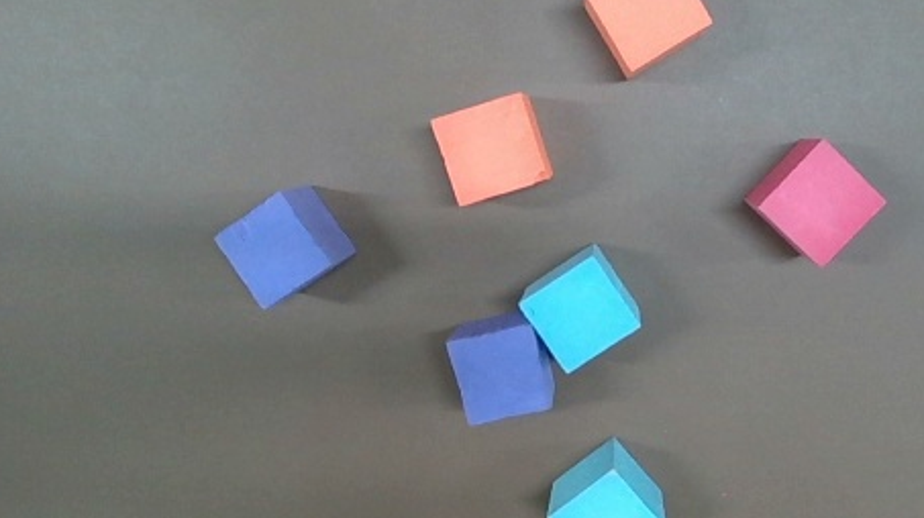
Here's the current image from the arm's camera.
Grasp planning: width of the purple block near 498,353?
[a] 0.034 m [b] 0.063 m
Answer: b
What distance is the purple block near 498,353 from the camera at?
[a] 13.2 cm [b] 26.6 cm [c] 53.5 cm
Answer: c
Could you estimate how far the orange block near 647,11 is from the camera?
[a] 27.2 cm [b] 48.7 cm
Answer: b
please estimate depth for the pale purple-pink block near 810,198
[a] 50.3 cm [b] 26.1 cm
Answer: a
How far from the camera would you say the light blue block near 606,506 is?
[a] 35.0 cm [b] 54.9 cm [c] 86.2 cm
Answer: b
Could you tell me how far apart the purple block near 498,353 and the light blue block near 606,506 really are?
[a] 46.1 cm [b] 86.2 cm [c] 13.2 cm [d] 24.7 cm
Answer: c
